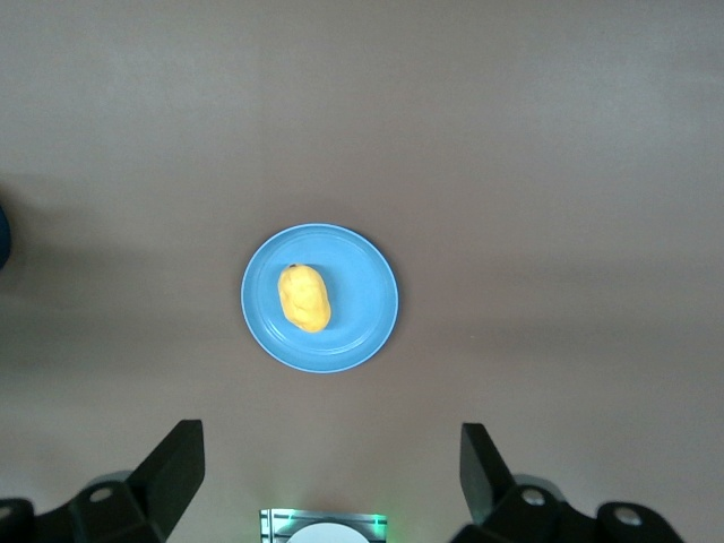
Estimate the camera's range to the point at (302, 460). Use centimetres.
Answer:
64.3 cm.
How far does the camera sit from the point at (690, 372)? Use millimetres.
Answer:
584 mm.
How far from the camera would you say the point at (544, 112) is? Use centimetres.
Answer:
50.5 cm.
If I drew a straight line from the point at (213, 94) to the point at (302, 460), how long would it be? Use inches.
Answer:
20.2 in.
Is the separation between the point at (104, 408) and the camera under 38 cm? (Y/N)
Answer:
N.
